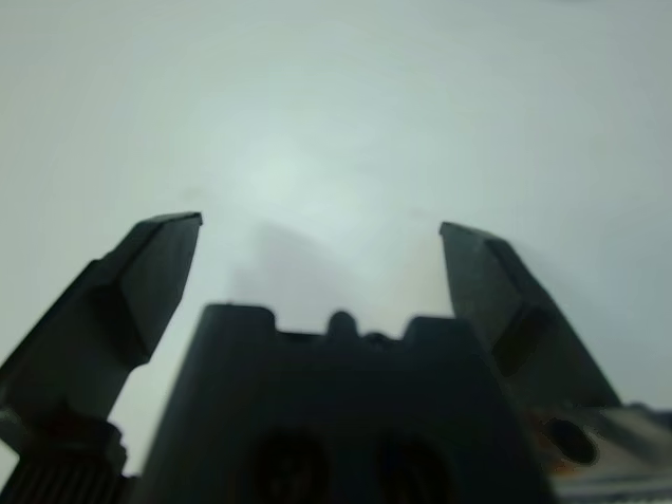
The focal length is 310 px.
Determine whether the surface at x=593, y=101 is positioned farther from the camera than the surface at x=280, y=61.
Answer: No.
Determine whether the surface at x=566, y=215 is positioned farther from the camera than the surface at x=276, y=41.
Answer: No.
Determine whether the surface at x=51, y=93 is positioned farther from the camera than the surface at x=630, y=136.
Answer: Yes.
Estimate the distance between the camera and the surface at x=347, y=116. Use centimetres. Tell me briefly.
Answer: It's 16.1 cm away.
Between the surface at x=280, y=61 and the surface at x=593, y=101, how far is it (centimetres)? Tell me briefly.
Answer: It comes to 15.3 cm.
